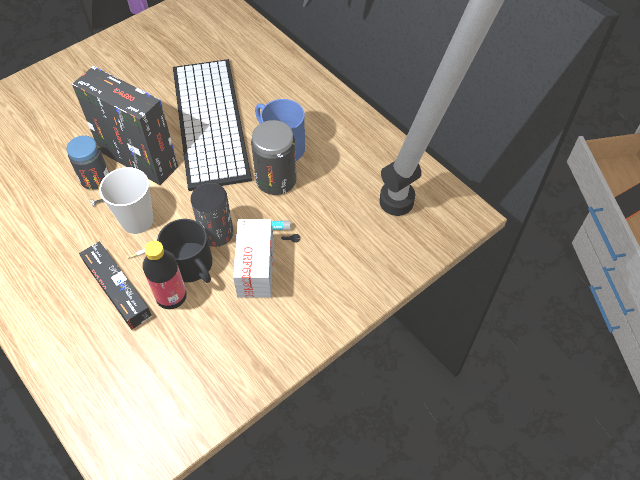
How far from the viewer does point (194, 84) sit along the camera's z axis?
1.535 metres

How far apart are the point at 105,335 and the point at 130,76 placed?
65.4 centimetres

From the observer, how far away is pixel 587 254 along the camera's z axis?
227.9cm

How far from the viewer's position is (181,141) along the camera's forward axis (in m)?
1.465

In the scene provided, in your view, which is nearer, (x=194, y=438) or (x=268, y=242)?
(x=194, y=438)

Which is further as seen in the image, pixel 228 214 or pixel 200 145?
pixel 200 145

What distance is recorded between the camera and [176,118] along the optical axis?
4.926 ft

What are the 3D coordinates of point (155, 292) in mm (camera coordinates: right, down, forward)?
(-288, 92, 1199)

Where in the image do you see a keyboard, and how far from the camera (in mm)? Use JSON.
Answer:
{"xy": [210, 125], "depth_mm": 1471}

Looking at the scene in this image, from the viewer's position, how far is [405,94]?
1.495m

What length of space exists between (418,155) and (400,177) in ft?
0.259

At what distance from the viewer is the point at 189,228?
4.190 feet

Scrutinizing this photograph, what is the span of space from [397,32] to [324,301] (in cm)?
57.4

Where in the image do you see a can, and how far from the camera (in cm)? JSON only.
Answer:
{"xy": [213, 213], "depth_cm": 122.4}

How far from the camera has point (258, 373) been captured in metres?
1.177

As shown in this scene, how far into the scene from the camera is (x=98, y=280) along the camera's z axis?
1235mm

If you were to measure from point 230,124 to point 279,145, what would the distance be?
0.776ft

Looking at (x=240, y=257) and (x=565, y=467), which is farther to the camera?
(x=565, y=467)

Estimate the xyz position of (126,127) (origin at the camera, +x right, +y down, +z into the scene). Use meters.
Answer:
(-0.364, -0.212, 1.289)
